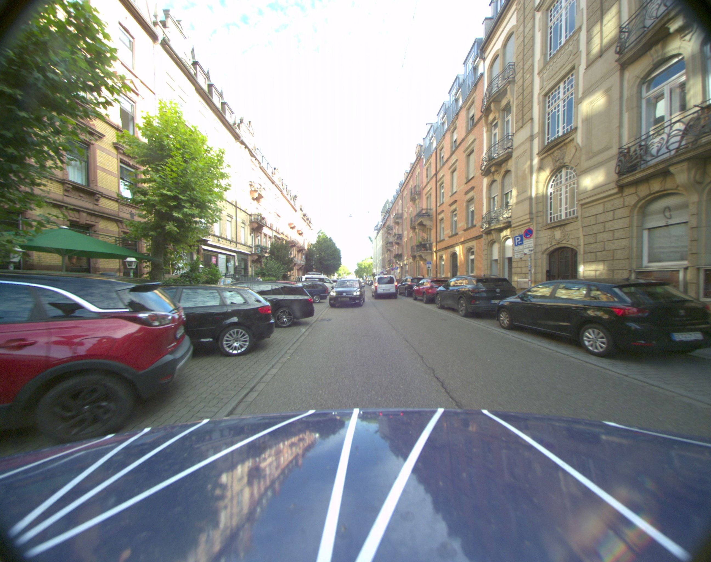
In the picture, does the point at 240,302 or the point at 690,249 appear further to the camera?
the point at 690,249

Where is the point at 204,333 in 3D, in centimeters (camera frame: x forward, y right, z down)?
(463, -282, 92)

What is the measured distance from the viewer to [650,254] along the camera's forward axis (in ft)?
23.5

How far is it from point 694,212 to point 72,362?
11.5 metres

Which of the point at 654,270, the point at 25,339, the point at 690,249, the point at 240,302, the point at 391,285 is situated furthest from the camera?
the point at 391,285

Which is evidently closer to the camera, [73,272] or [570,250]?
[570,250]

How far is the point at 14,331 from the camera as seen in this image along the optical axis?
2.14 m

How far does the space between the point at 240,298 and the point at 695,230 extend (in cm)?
1059

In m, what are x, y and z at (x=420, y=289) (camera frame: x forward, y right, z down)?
(16.03, 4.06, 0.39)

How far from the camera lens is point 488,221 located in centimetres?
1496

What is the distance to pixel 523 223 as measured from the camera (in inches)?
461

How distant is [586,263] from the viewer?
8.69 m

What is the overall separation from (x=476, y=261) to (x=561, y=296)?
1171cm

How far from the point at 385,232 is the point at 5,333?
64341mm

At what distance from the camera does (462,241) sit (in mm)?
18654

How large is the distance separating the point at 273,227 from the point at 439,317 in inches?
1277

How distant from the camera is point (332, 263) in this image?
192 feet

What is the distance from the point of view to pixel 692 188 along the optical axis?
231 inches

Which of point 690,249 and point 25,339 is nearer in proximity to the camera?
point 25,339

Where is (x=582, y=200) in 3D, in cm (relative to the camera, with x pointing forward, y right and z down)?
(867, 784, -288)

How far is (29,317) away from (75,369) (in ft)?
2.09

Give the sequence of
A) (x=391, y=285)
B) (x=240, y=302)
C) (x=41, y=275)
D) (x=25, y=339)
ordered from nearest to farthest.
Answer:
(x=25, y=339), (x=240, y=302), (x=41, y=275), (x=391, y=285)

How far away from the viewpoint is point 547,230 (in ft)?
34.4
